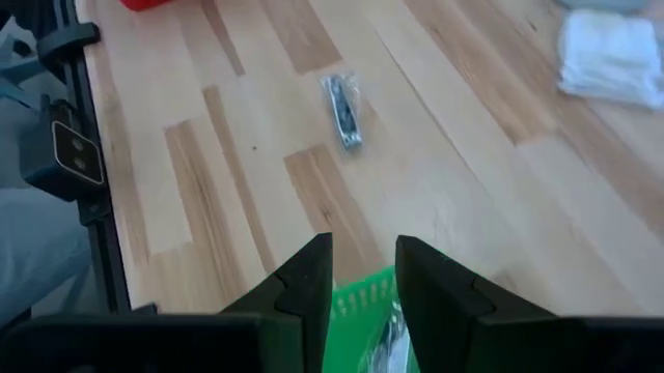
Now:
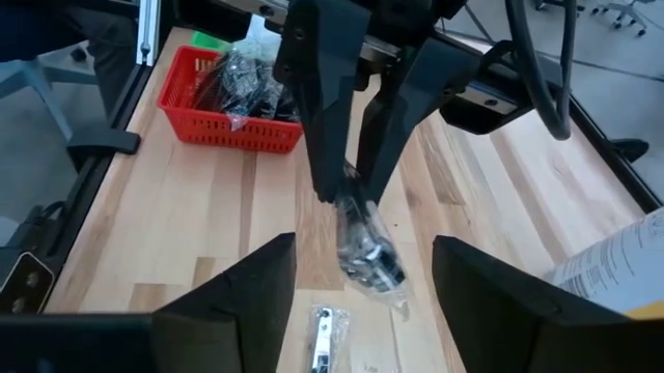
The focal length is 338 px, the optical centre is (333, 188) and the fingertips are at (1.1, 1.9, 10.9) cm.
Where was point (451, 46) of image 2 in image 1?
out of view
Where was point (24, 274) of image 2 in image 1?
[67, 140]
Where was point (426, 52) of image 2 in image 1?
out of view
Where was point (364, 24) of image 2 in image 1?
out of view
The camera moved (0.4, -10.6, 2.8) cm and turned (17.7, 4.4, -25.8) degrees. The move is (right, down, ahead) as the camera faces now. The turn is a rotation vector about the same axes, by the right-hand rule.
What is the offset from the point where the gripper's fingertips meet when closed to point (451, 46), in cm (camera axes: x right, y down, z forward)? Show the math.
Same point in image 1: out of view, so can't triangulate
Depth by eye ≈ 13.9 cm
Right of the camera = (x - centre x) × depth / focal length = (451 - 333) × 13.9 / 338 = 4.9 cm
Down from the camera = (y - centre y) × depth / focal length = (46 - 188) × 13.9 / 338 = -5.8 cm
Offset = (right, down, depth) - fingertips = (4.9, -5.8, 13.9) - (1.1, 1.9, 10.9) = (3.8, -7.7, 3.0) cm
Would the fingertips close on that exact spot? no
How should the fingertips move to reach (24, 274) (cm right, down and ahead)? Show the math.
Same point in image 1: (67, 140)
Lens distortion: small
Corrected for the turn = (67, 140) rotated by (-17.7, -4.4, 25.8) degrees = (64, 123)
Shift in y = 123 - 274 = -151 px
Pixels from centre = 123 - 188 = -65 px
Depth = (focal length × move down - pixels from centre × move ahead) / shift = (338 × (-10.6) - (-65) × 2.8) / (-151) = (-3582.8 - (-182)) / (-151) = -3400.8 / (-151) = 22.5 cm
Right of the camera ≈ -20.8 cm
Down from the camera ≈ 5.8 cm
Offset = (right, down, depth) - fingertips = (-20.8, 5.8, 22.5) - (1.1, 1.9, 10.9) = (-21.9, 3.9, 11.6) cm
Would the fingertips close on that exact spot? no
